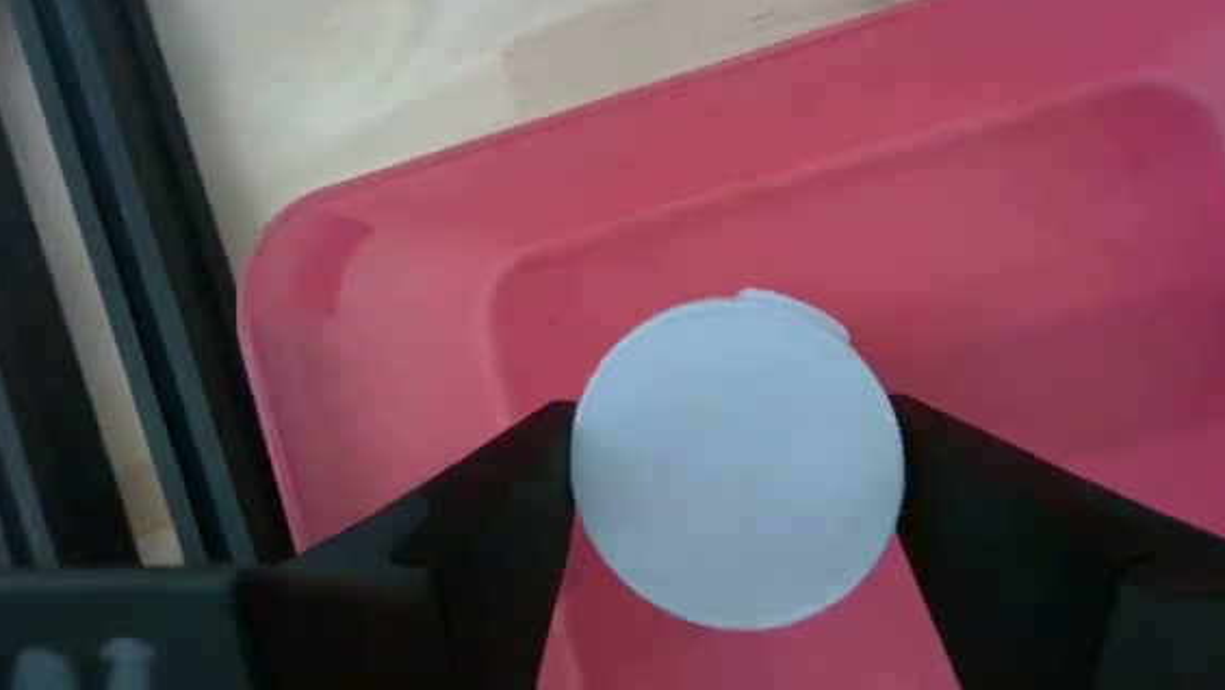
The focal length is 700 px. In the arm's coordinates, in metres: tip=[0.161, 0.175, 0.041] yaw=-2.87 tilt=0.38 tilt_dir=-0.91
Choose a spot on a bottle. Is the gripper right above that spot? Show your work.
Bottle: pixel (733, 458)
Going straight down, the gripper lands at: (723, 428)
Offset right in the picture ~ 0.002 m
Offset up in the picture ~ -0.001 m
Picture right, in the arm's axes = (cos(yaw), sin(yaw)) = (cos(-2.87), sin(-2.87)) = (-0.963, -0.268)
Picture up, in the arm's axes = (-sin(yaw), cos(yaw)) = (0.268, -0.963)
Move = offset right * picture right + offset up * picture up = 0.002 * (-0.963, -0.268) + (-0.001) * (0.268, -0.963) = (-0.002, 0.000) m
Goal = tip + move = (0.161, 0.175) + (-0.002, 0.000) = (0.159, 0.175) m
Length of the move = sqrt((-0.002)**2 + 0.000**2) = 0.002 m
Lined up (within 0.02 m)? 0.002 < 0.02, so yes
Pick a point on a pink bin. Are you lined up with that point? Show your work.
Pink bin: pixel (1087, 192)
Going straight down, the gripper lands at: (723, 428)
Offset right in the picture ~ 0.074 m
Offset up in the picture ~ 0.044 m
Picture right, in the arm's axes = (cos(yaw), sin(yaw)) = (cos(-2.87), sin(-2.87)) = (-0.963, -0.268)
Picture up, in the arm's axes = (-sin(yaw), cos(yaw)) = (0.268, -0.963)
Move = offset right * picture right + offset up * picture up = 0.074 * (-0.963, -0.268) + 0.044 * (0.268, -0.963) = (-0.059, -0.062) m
Goal = tip + move = (0.161, 0.175) + (-0.059, -0.062) = (0.102, 0.113) m
Length of the move = sqrt((-0.059)**2 + (-0.062)**2) = 0.086 m
Lined up (within 0.02 m)? 0.086 >= 0.02, so no
